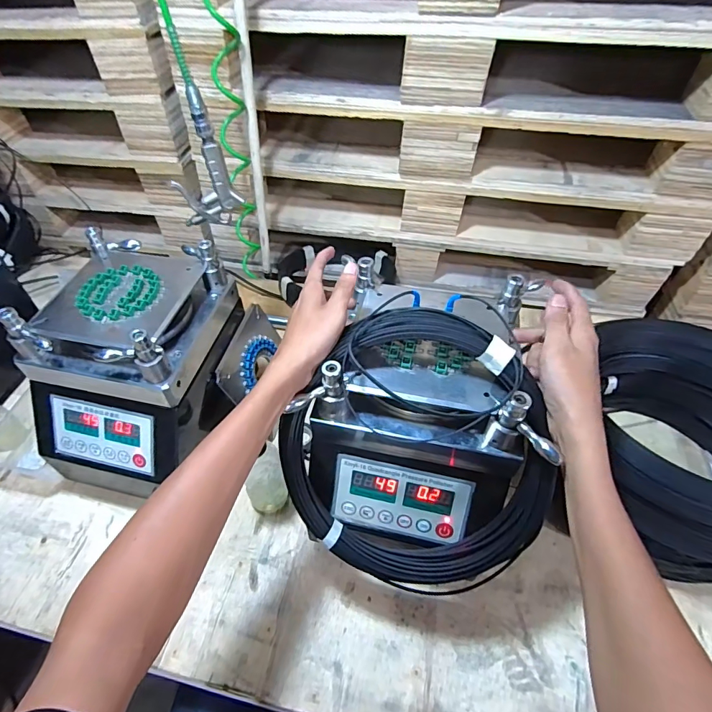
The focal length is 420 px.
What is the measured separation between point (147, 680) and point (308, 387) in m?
1.013

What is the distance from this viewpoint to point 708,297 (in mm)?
952

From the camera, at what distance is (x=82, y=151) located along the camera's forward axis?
0.979 m

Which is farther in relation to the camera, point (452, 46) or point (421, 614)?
point (452, 46)

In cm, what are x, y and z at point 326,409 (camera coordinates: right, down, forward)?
(-3.3, 5.8, 44.2)

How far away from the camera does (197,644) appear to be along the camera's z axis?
501 mm

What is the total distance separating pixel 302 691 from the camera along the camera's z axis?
1.559 feet

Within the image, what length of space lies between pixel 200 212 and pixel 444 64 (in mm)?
473

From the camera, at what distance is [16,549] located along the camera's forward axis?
56.9cm

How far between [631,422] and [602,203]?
0.422 meters

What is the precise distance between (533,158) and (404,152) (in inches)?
10.80

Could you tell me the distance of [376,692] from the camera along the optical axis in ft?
1.560

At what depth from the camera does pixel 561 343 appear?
0.411 metres

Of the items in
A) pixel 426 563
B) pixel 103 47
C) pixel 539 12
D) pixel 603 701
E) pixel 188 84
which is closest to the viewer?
pixel 603 701

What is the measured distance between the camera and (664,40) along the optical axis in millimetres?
667

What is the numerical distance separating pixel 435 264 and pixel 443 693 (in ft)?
2.624

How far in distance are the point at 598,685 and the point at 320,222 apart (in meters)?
0.907

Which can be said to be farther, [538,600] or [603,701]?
[538,600]

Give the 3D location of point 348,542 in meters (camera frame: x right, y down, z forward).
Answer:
(-0.010, 0.210, 0.463)

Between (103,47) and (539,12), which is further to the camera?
(103,47)

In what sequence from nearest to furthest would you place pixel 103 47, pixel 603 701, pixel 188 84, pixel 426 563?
1. pixel 603 701
2. pixel 426 563
3. pixel 188 84
4. pixel 103 47

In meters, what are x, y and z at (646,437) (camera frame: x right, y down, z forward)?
(0.468, 0.136, 0.720)

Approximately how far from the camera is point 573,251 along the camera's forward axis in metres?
0.937
